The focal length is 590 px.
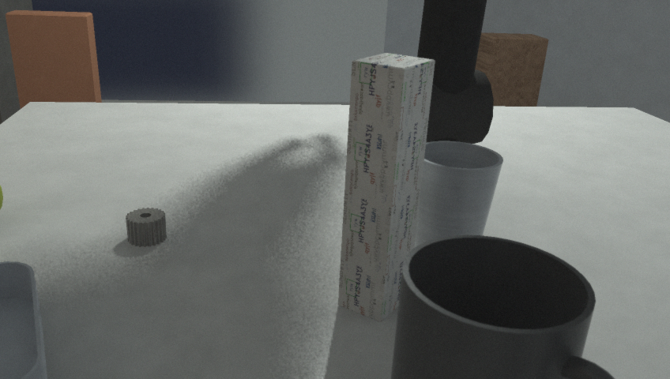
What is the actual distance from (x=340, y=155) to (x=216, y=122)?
0.750ft

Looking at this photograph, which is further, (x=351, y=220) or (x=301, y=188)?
(x=301, y=188)

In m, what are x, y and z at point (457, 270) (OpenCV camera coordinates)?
(0.067, 0.044, 0.320)

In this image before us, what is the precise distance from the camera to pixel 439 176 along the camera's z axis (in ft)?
1.43

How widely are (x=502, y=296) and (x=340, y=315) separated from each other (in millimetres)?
150

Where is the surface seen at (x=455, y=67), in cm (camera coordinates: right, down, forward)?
(11.1, -11.2, 54.1)

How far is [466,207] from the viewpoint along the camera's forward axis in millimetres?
443

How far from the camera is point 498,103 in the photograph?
6.962ft

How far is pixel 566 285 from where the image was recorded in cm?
29.0

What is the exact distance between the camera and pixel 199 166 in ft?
2.34

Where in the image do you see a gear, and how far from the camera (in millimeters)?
[146,227], 517 millimeters

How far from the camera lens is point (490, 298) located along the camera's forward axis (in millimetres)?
326

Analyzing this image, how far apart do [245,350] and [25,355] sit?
0.14m

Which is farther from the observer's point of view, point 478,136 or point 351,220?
point 478,136

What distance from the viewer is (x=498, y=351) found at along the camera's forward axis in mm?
240

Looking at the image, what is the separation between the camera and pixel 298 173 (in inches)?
27.97

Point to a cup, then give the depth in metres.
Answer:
[456, 189], 0.437 metres

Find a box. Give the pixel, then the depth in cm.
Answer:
(382,178), 39.4 cm

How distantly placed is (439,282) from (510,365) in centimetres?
8.3

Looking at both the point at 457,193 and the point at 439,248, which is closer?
the point at 439,248
